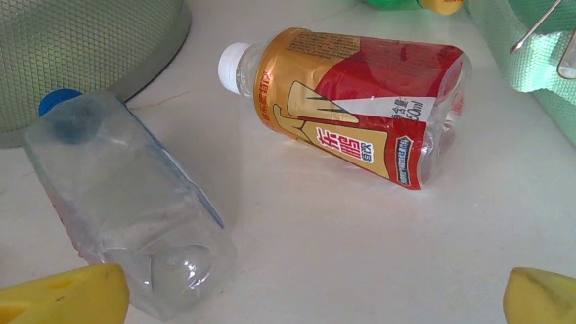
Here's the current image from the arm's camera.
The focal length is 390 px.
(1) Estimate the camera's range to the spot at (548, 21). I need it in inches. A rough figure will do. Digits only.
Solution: 6
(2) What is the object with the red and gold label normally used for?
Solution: Holding a drink
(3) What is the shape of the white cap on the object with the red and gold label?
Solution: The white cap is a short cylinder.
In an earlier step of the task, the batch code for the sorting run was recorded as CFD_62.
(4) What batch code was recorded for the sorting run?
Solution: The batch code recorded for the sorting run was CFD_62.
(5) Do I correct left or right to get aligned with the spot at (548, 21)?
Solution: right
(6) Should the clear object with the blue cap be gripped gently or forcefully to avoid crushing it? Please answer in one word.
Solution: Gently
